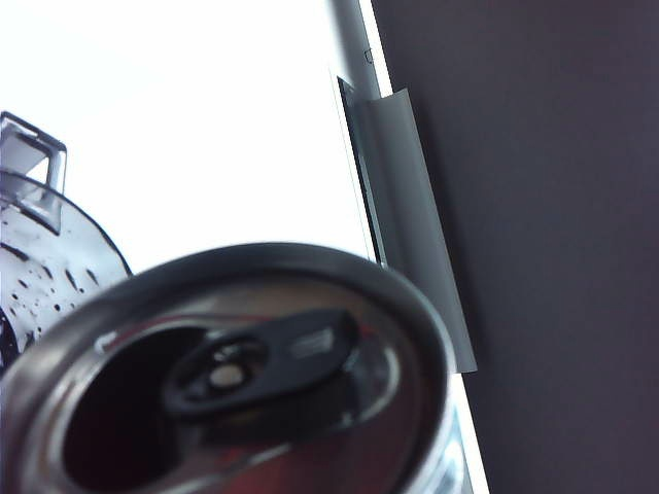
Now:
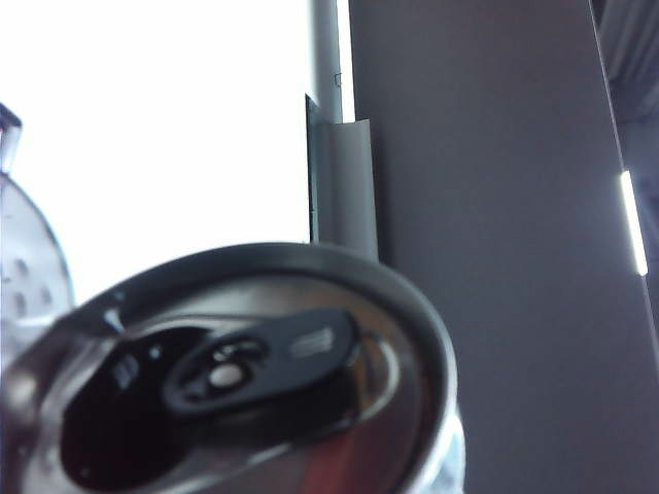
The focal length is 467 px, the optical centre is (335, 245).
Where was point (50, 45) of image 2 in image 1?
[89, 79]
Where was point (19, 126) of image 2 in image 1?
[63, 150]
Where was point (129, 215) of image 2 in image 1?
[189, 224]
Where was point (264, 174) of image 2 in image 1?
[310, 163]
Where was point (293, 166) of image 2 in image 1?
[338, 150]
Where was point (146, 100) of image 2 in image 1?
[185, 113]
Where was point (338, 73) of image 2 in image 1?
[367, 49]
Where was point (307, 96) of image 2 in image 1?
[339, 78]
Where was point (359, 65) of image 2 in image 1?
[388, 35]
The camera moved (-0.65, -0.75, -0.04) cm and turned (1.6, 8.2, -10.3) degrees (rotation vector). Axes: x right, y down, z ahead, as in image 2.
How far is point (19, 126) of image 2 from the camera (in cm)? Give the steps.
In image 1: (63, 150)
Lens distortion: small
Without the rotation = (63, 150) rotated by (-1.6, -8.2, 10.3) degrees = (-9, 97)
Disparity in y = 97 - 126 = -29 px
Pixels from centre = 97 - 245 = -148 px
Depth = (focal length * move down - pixels from centre * move ahead) / disparity = (467 * (-0.75) - (-148) * (-0.04)) / (-29) = (-350.25 - 5.92) / (-29) = -356.17 / (-29) = 12.3 cm
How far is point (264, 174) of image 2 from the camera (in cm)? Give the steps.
In image 1: (310, 163)
Lens distortion: small
Without the rotation = (310, 163) rotated by (-1.6, -8.2, 10.3) degrees = (257, 166)
Disparity in y = 166 - 174 = -8 px, too small to triangulate
Depth by eye: about 43.9 cm
